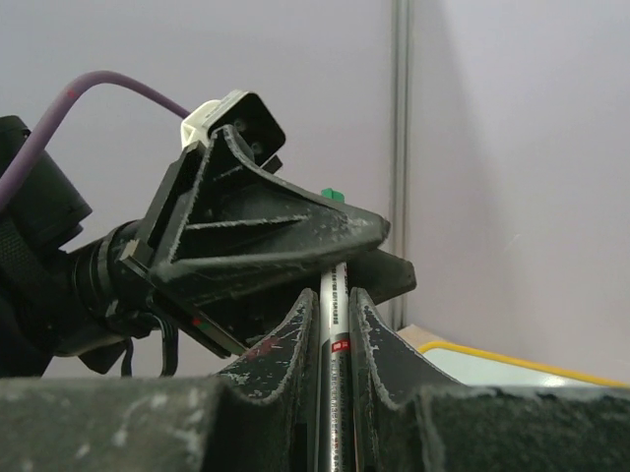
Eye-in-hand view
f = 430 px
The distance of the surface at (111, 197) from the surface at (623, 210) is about 72.1 centimetres.
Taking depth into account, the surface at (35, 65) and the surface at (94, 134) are 9.6 centimetres apart.
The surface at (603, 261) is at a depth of 61.5 centimetres.
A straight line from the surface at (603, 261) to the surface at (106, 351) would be 67.1 centimetres long.
